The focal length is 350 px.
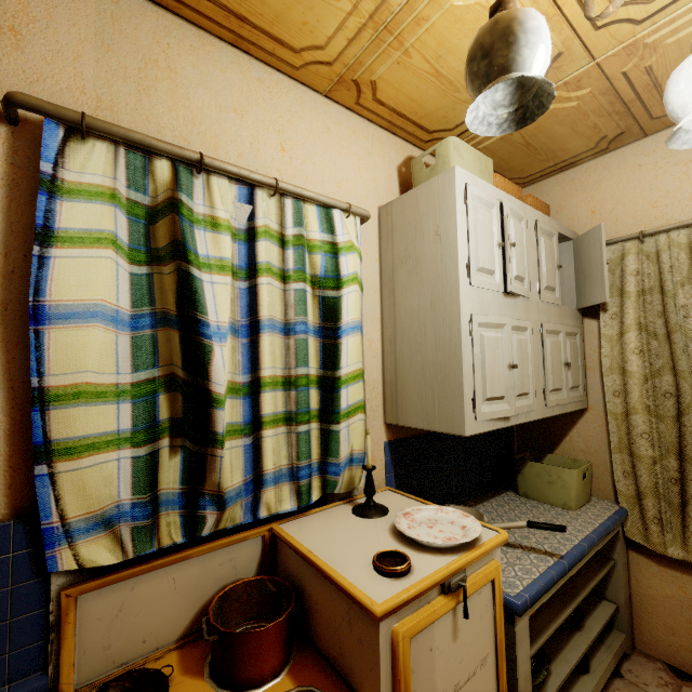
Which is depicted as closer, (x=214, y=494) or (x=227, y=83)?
(x=214, y=494)

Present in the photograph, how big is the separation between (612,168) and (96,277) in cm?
275

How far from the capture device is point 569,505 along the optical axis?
194 cm

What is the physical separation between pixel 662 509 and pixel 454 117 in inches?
92.9

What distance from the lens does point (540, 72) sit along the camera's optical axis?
82 cm

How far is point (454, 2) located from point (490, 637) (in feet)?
7.09

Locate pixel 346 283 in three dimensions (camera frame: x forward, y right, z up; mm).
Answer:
(1495, 2, 269)

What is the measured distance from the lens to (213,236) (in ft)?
3.92

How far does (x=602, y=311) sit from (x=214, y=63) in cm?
232

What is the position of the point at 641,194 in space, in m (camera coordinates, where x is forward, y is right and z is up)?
(2.00, 1.71, 0.88)

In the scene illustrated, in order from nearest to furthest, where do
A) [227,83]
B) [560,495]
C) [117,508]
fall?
1. [117,508]
2. [227,83]
3. [560,495]

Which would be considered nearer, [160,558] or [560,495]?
[160,558]

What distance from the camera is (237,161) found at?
1.36 m

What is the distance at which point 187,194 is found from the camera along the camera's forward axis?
1.16 meters

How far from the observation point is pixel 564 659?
159 centimetres

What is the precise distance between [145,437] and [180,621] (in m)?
0.60

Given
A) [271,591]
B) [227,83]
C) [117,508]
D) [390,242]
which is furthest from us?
[390,242]

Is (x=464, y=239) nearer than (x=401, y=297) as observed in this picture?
Yes

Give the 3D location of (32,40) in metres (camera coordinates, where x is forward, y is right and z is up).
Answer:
(1.01, -0.91, 0.89)

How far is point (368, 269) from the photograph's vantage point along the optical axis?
1.75 m

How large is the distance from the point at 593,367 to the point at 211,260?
2.29m

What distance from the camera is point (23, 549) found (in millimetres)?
911

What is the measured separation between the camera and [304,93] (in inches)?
62.1
